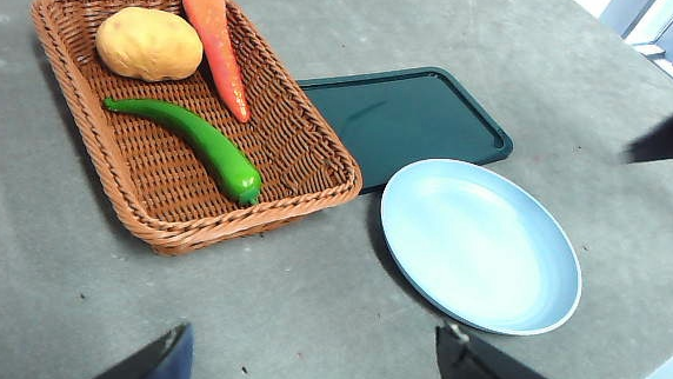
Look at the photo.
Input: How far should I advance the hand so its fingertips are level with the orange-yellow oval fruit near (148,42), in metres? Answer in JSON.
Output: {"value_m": 0.39}
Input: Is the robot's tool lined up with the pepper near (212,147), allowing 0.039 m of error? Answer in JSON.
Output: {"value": false}
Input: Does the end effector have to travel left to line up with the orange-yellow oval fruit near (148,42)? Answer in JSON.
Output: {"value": true}
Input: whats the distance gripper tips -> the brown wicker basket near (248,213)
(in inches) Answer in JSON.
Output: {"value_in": 10}
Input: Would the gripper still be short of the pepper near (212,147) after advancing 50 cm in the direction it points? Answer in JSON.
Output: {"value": false}
